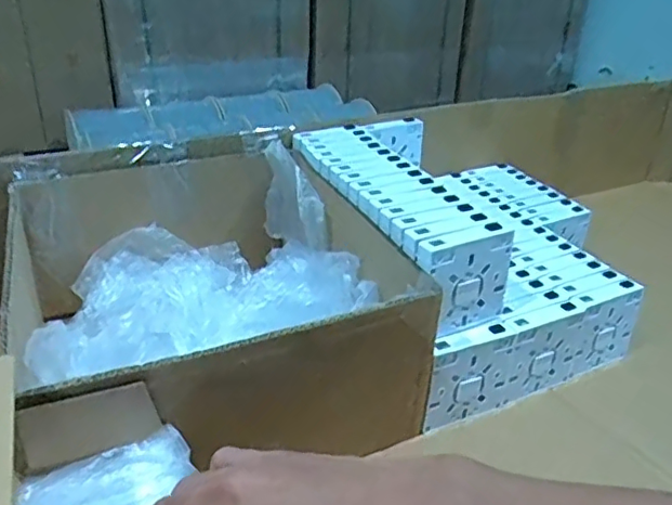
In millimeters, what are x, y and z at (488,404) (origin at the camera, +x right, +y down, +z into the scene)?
(142, 141, 571)

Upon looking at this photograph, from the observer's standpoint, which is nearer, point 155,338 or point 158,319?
point 155,338

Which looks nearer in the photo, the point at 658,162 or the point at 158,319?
the point at 158,319

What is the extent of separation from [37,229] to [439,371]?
41.8 cm

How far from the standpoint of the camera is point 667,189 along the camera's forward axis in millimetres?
1129

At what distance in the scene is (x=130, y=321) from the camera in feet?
1.876

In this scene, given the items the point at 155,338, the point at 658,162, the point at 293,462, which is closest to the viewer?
the point at 293,462

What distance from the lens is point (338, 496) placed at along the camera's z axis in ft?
0.863

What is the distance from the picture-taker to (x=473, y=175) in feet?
2.844

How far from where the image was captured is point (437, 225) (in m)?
0.523

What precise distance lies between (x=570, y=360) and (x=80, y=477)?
45.5cm

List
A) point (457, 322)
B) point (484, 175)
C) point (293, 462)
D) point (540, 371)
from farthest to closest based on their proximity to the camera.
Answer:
point (484, 175) → point (540, 371) → point (457, 322) → point (293, 462)

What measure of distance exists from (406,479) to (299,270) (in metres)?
0.369

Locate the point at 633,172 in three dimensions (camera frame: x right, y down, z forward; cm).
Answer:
(54.9, -14.7, 113.3)

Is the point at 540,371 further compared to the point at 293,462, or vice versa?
the point at 540,371

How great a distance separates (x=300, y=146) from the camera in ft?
2.271

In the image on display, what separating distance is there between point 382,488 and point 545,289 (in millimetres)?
393

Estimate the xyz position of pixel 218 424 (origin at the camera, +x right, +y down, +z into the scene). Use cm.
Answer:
(-8.1, 11.8, 42.2)

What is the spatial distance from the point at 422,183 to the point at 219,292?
225mm

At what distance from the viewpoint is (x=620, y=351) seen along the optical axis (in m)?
0.649

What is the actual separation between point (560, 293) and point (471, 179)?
284mm

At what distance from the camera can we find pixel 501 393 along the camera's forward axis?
573mm

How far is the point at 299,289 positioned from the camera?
60.6 cm
